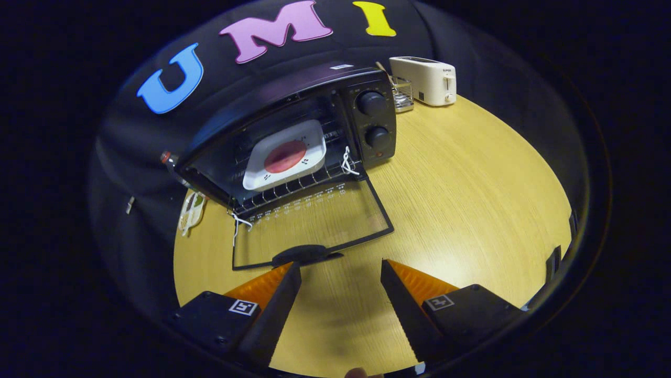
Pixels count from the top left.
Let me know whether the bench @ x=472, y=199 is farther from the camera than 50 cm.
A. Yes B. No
B

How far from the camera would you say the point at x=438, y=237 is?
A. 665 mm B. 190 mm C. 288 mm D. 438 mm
B

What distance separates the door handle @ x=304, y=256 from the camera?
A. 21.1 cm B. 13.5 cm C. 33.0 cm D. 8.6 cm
A

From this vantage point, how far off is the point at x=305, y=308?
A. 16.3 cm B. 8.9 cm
A

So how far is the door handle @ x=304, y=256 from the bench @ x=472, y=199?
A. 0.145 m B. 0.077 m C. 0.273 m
C

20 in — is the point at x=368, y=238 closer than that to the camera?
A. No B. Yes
B

